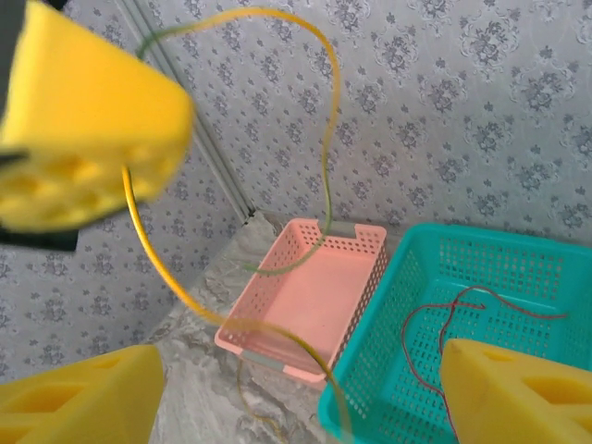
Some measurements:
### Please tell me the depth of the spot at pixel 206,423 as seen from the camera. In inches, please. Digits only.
22.8

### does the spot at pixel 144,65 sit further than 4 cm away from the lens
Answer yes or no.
yes

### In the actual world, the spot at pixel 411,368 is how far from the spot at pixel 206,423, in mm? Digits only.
336

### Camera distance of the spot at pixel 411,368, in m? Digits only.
0.532

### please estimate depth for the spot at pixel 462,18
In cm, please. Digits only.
42.4

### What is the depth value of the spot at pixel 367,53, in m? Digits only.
0.516

